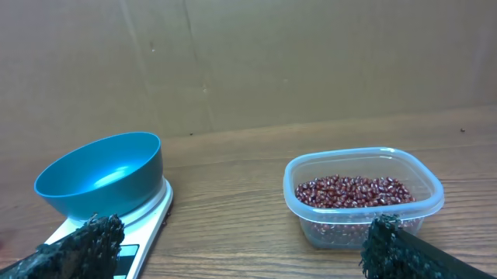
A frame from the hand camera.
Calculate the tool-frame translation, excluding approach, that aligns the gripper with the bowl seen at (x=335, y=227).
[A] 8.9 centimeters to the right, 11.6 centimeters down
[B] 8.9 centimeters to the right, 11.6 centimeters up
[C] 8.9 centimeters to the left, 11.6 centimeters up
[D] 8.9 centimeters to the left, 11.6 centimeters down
A
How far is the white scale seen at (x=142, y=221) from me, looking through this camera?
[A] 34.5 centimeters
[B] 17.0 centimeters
A
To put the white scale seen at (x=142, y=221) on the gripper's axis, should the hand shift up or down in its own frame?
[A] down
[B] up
A
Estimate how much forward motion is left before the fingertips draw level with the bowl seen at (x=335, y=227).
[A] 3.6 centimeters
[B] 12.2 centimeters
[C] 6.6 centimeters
B
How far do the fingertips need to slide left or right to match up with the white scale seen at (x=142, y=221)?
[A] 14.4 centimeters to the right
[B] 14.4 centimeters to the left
B
